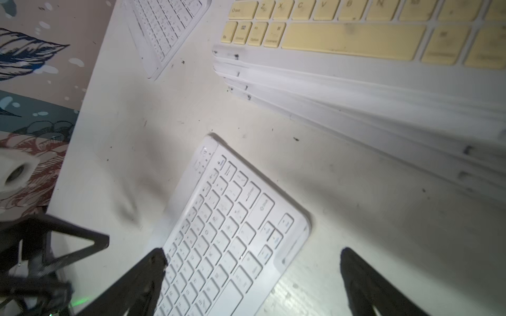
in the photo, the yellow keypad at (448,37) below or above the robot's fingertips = Above
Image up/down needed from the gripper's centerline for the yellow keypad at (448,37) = Up
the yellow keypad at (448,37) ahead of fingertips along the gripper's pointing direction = 0.04 metres
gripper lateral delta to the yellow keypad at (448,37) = Right: 0.10 metres
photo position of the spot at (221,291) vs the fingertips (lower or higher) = Lower
